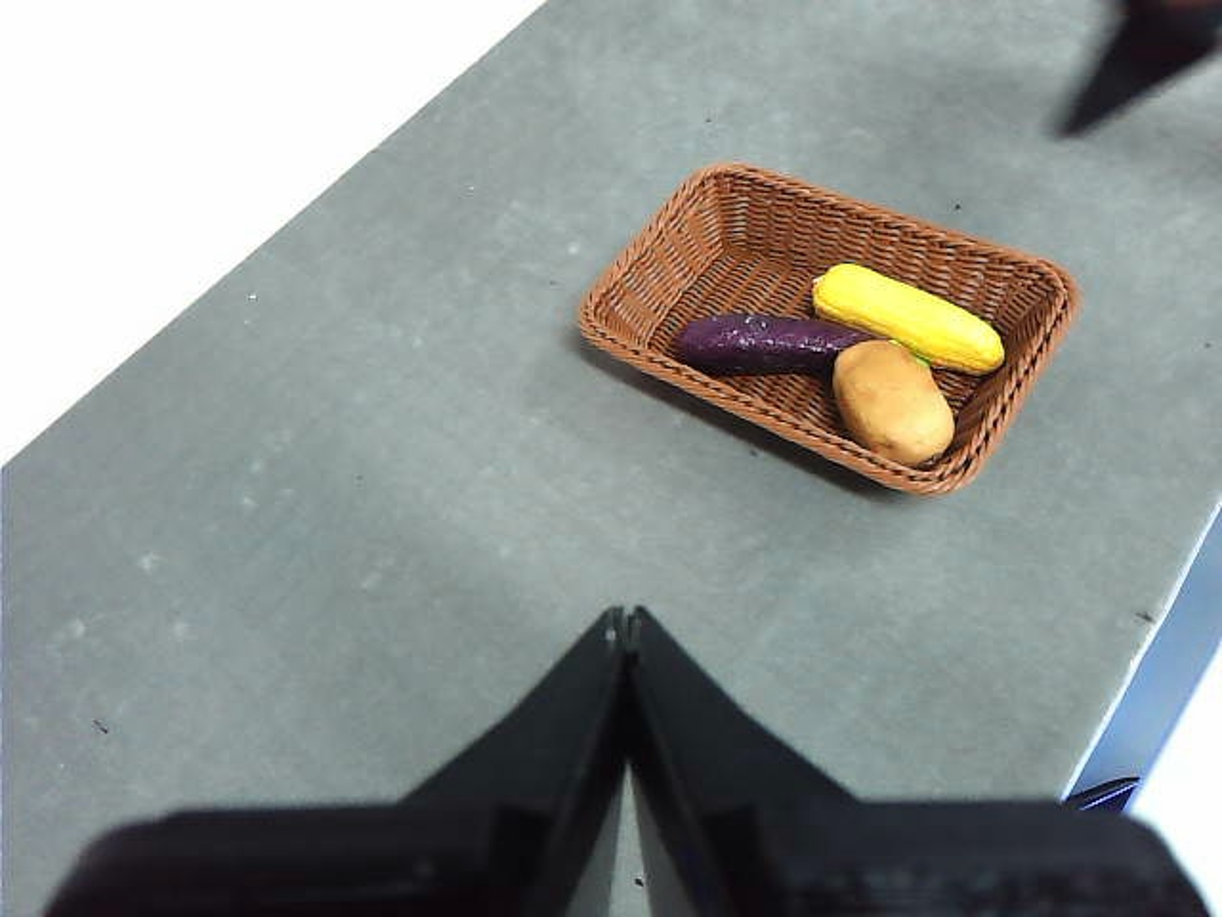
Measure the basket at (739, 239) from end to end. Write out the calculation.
Actual span ≈ 28.9 cm
Opposite edges: (650, 223), (1022, 400)
Span in the image = √((1022 - 650)² + (400 - 223)²) = 412 px
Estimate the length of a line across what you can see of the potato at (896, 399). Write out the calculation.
Actual span ≈ 6.1 cm
Opposite edges: (846, 426), (934, 380)
Span in the image = √((934 - 846)² + (426 - 380)²) = 99 px
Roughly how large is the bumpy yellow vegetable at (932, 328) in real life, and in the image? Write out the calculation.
Actual span ≈ 13.6 cm
Opposite edges: (818, 280), (1003, 358)
Span in the image = √((1003 - 818)² + (358 - 280)²) = 201 px
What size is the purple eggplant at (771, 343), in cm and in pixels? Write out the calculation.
Actual span ≈ 12.0 cm
Opposite edges: (676, 343), (852, 343)
Span in the image = 852 - 676 = 176 px
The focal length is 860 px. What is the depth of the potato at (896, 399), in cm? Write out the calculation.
Distance from the camera = focal length · actual span / span in the image = 860 · 6.1 / 99 = 53.0 cm
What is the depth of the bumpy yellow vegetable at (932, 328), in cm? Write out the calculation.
Distance from the camera = focal length · actual span / span in the image = 860 · 13.6 / 201 = 58.2 cm
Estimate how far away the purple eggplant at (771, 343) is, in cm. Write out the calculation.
Distance from the camera = focal length · actual span / span in the image = 860 · 12.0 / 176 = 58.6 cm
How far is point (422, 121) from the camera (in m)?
0.889
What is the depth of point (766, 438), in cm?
60.5
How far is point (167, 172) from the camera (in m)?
0.725
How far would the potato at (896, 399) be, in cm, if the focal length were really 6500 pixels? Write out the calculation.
Distance from the camera = focal length · actual span / span in the image = 6500 · 6.1 / 99 = 400.5 cm
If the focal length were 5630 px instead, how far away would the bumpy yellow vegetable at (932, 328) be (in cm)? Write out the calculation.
Distance from the camera = focal length · actual span / span in the image = 5630 · 13.6 / 201 = 380.9 cm
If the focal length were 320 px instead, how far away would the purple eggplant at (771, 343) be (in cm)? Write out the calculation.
Distance from the camera = focal length · actual span / span in the image = 320 · 12.0 / 176 = 21.8 cm
